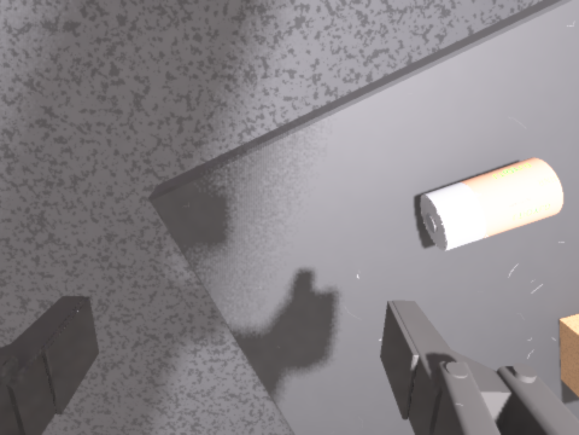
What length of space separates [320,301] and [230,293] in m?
0.057

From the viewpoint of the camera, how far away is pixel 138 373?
100.3 cm

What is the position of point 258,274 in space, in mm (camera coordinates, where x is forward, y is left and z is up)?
(245, 19, -35)

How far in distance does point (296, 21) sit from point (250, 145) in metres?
0.620

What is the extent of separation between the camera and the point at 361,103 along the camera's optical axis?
0.215 m

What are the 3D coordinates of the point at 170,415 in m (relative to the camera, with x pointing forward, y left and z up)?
(1.060, 0.319, -0.529)

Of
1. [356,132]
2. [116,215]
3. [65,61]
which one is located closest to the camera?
[356,132]

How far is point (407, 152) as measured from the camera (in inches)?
8.93

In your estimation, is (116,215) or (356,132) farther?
(116,215)

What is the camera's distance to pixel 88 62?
74.2 cm

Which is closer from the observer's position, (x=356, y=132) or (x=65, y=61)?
(x=356, y=132)

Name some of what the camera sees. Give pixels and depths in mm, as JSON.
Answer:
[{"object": "battery", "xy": [491, 203], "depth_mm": 208}]

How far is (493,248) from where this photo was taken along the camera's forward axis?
254mm

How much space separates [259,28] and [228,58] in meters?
0.081

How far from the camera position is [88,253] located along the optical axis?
2.875 feet

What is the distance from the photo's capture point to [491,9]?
78.1cm

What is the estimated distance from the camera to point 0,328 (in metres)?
0.921

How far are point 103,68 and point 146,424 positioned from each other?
2.955 feet
